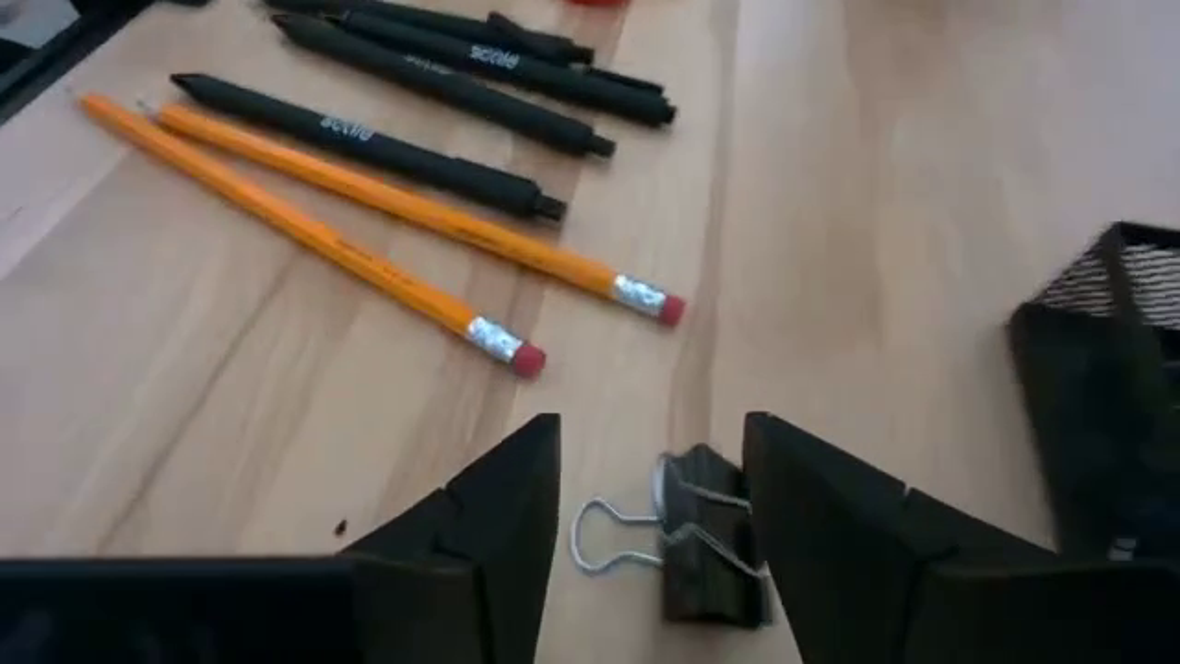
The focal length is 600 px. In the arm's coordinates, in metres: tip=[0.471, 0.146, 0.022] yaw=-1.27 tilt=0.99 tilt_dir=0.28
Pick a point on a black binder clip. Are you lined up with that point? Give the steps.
Black binder clip: at (707, 561)
Where the gripper would land if lowered straight down: (635, 496)
Error right in the image ≈ 0.014 m
Error up in the image ≈ -0.015 m
Image right, in the arm's axes = (cos(yaw), sin(yaw)) = (cos(-1.27), sin(-1.27)) = (0.296, -0.955)
Image up, in the arm's axes = (-sin(yaw), cos(yaw)) = (0.955, 0.296)
Move = error right * image right + error up * image up = 0.014 * (0.296, -0.955) + (-0.015) * (0.955, 0.296) = (-0.010, -0.018) m
New position = tip + move = (0.471, 0.146) + (-0.010, -0.018) = (0.461, 0.128) m
Distance to move = sqrt((-0.010)^2 + (-0.018)^2) = 0.021 m
Lined up (within 0.02 m)? 0.021 >= 0.02, so no
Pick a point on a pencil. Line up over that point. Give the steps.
Pencil: at (415, 294)
Where the gripper would land if lowered straight down: (635, 496)
Error right in the image ≈ -0.056 m
Error up in the image ≈ 0.050 m
Image right, in the arm's axes = (cos(yaw), sin(yaw)) = (cos(-1.27), sin(-1.27)) = (0.296, -0.955)
Image up, in the arm's axes = (-sin(yaw), cos(yaw)) = (0.955, 0.296)
Move = error right * image right + error up * image up = -0.056 * (0.296, -0.955) + 0.050 * (0.955, 0.296) = (0.031, 0.068) m
New position = tip + move = (0.471, 0.146) + (0.031, 0.068) = (0.502, 0.214) m
Distance to move = sqrt(0.031^2 + 0.068^2) = 0.075 m
Lined up already (within 0.02 m)? 0.075 >= 0.02, so no
